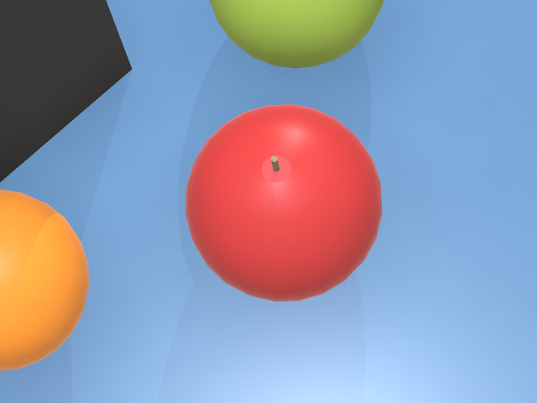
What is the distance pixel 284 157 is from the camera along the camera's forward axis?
0.645 metres

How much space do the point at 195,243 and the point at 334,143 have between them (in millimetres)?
70

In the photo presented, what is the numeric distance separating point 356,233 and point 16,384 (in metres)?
0.162

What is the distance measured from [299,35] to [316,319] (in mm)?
119

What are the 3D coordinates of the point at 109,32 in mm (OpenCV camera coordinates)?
(-68, -72, 708)

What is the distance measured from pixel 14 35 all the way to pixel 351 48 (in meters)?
0.150

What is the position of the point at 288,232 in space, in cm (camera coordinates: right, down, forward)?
(0.8, 1.2, 64.1)

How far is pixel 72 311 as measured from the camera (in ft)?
2.187

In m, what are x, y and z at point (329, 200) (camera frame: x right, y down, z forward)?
(0.024, 0.000, 0.644)

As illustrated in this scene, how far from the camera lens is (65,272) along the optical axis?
660 millimetres

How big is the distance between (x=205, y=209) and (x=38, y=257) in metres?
0.069

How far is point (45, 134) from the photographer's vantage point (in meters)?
0.733

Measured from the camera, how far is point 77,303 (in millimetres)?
668

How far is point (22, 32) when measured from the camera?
2.154ft

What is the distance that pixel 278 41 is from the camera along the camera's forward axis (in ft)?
2.275

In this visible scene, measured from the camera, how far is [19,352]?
659 mm

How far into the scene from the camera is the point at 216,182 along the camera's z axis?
0.651 metres

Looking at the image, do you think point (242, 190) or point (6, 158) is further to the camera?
point (6, 158)

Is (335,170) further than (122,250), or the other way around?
(122,250)

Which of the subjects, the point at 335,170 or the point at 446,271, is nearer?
the point at 335,170

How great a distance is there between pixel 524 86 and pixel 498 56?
0.019 meters
